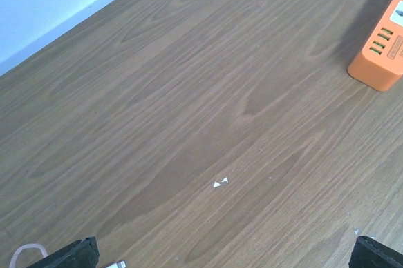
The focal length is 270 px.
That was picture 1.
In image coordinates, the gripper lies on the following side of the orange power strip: left.
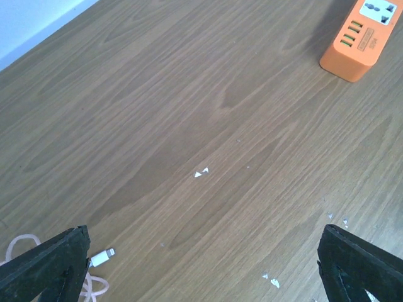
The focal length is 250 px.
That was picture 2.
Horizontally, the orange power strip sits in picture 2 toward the right.
